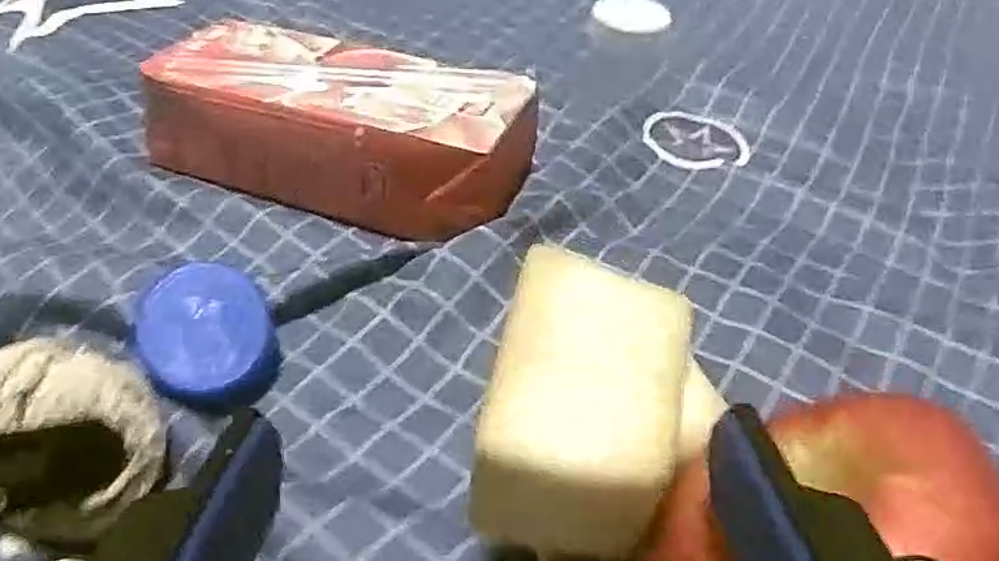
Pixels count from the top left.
[request] If the photo were rotated 180 degrees, which side of the blue bottle cap at pixel column 202, row 320 would the pale foam block at pixel column 577, row 426 be on, left or right?
[reply] left
[request] Which direction, right or left, would the blue bottle cap at pixel column 202, row 320 need to go to end up on the other side of the pale foam block at pixel column 577, row 426 as seen by the camera?
[reply] right
